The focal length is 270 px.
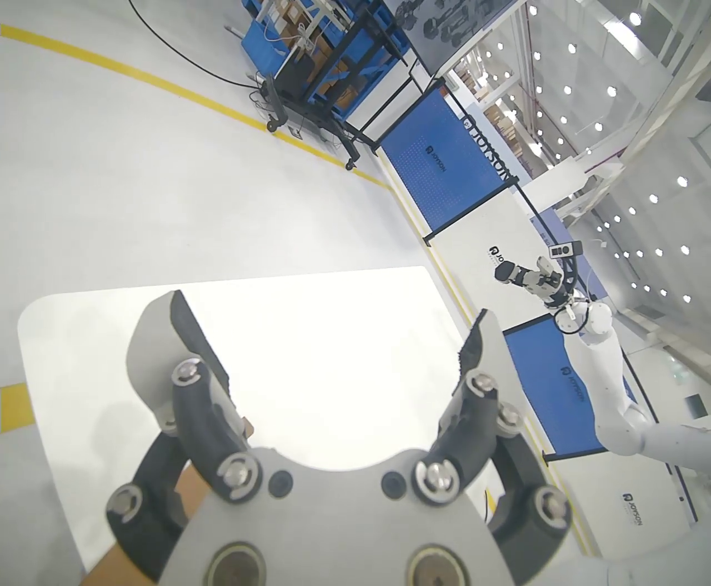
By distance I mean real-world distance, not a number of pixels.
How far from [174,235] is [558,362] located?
3570mm

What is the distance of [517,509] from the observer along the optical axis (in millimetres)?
62

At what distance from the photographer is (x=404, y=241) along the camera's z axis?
2865mm

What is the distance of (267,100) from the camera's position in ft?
6.892

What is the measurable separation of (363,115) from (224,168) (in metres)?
2.397

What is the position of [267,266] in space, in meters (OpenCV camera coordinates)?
(-0.350, -0.155, 1.289)

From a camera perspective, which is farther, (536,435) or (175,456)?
(536,435)

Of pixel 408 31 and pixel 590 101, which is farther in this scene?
pixel 590 101

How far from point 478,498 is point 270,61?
308.6cm

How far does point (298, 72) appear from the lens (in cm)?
192.5

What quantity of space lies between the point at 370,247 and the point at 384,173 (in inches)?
74.80

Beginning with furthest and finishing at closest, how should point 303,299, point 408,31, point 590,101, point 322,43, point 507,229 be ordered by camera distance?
point 590,101, point 507,229, point 322,43, point 408,31, point 303,299

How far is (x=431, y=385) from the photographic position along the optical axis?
2.083 feet

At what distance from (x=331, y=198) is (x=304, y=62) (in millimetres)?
996

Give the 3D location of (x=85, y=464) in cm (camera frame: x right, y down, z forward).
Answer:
(-19.1, 12.5, 18.2)

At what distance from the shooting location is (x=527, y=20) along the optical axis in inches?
149.89

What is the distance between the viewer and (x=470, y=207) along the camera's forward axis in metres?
3.086

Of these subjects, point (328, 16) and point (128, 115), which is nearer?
point (128, 115)

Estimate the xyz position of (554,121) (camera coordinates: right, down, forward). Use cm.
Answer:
(397.7, -327.1, 459.3)

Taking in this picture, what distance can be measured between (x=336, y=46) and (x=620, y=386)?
2576 millimetres

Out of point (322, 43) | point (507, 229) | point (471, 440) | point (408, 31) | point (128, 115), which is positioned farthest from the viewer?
point (507, 229)

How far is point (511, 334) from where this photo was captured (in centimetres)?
301.1

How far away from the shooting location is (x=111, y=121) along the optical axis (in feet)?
3.355
